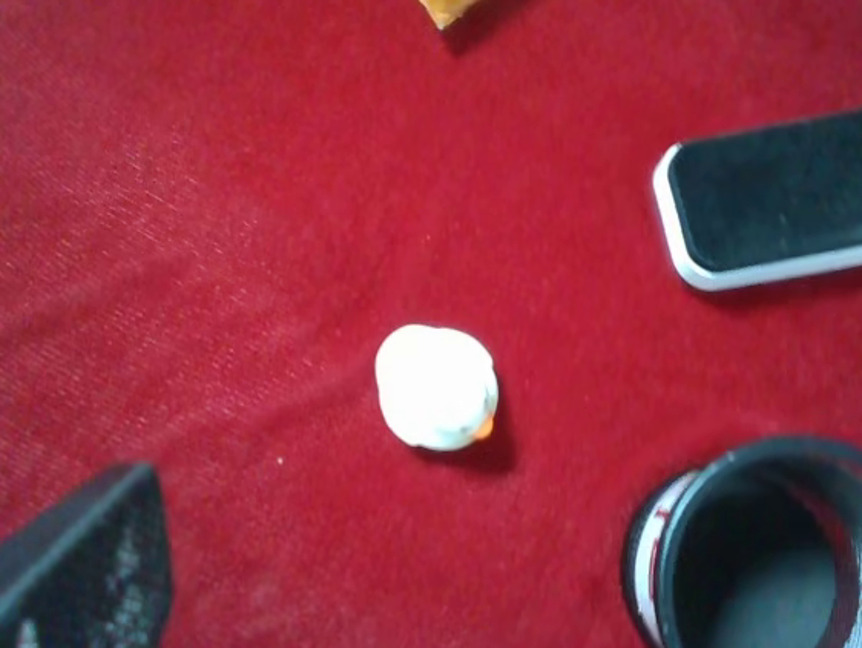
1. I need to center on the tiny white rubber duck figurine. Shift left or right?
left
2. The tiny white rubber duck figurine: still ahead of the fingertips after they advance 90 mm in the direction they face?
Yes
